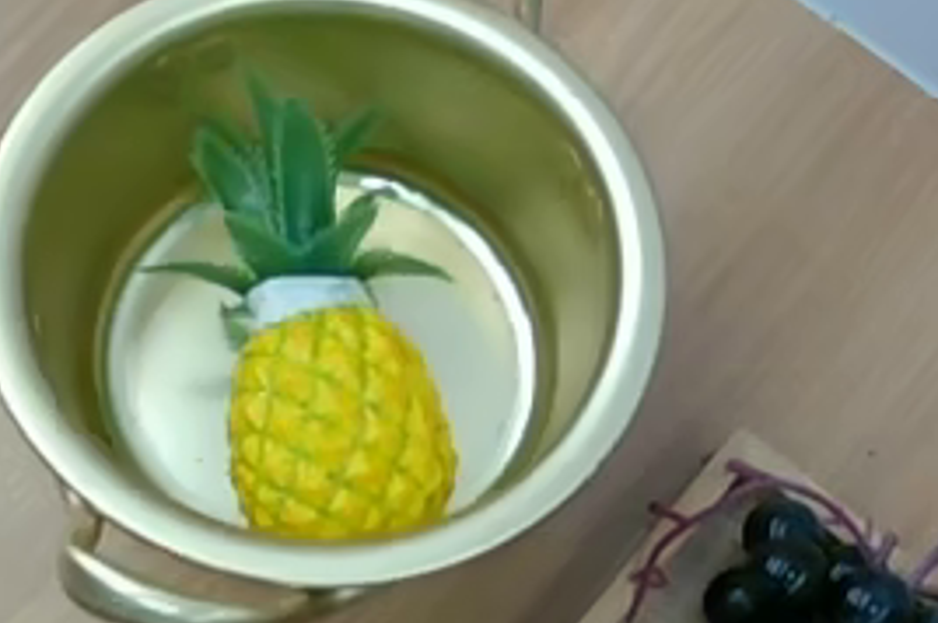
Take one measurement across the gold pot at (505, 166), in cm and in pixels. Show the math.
Physical span ≈ 16.3 cm
Opposite edges: (1, 384), (621, 133)
Apparent span = √((621 - 1)² + (384 - 133)²) = 669 px
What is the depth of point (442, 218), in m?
0.396
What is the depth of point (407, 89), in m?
0.367
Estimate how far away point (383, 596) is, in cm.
37.3
